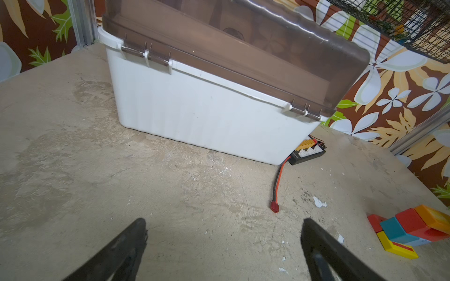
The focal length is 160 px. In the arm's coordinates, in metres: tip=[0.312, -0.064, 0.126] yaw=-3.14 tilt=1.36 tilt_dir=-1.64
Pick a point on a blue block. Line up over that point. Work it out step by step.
Blue block: at (397, 235)
Spot straight below the gripper: (183, 278)
Error right in the picture: about 0.356 m
Error up in the picture: about 0.069 m
Picture right, in the arm's axes = (cos(yaw), sin(yaw)) = (cos(-3.14), sin(-3.14)) = (-1.000, -0.002)
Picture up, in the arm's axes = (-sin(yaw), cos(yaw)) = (0.002, -1.000)
Move = error right * picture right + error up * picture up = 0.356 * (-1.000, -0.002) + 0.069 * (0.002, -1.000) = (-0.356, -0.070) m
New position = tip + move = (0.312, -0.064) + (-0.356, -0.070) = (-0.044, -0.134) m
Distance to move = sqrt((-0.356)^2 + (-0.070)^2) = 0.363 m
Lined up already (within 0.02 m)? 0.363 >= 0.02, so no
